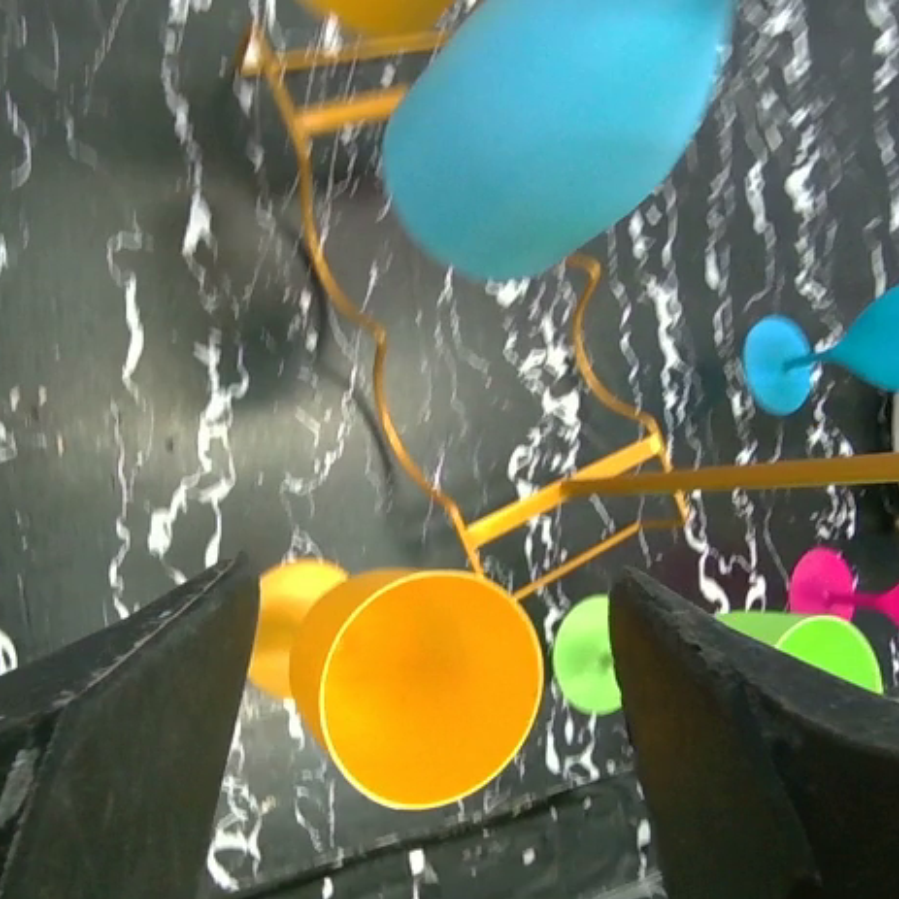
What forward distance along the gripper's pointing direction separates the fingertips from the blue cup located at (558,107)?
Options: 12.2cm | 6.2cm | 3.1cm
12.2cm
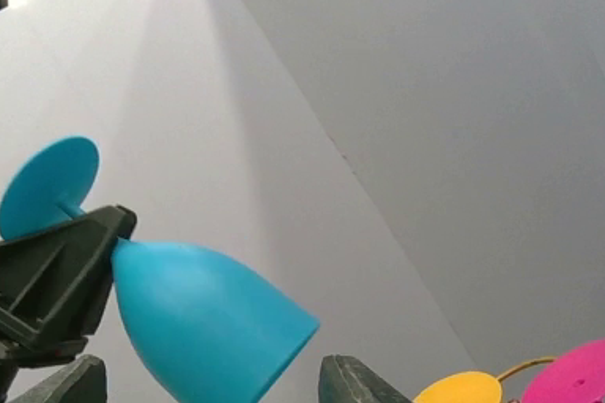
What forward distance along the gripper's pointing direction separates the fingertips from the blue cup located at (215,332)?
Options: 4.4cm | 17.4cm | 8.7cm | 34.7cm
8.7cm
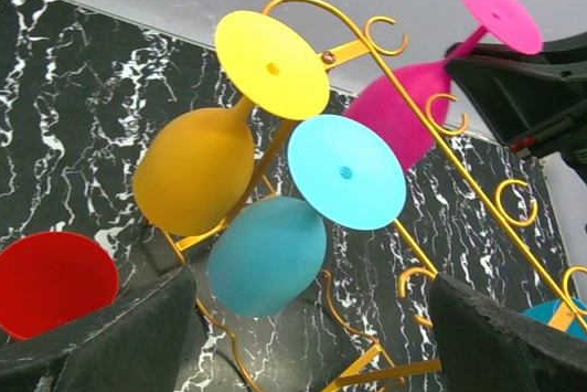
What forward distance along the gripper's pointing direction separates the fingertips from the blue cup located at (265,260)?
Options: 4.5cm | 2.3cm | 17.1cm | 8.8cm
8.8cm
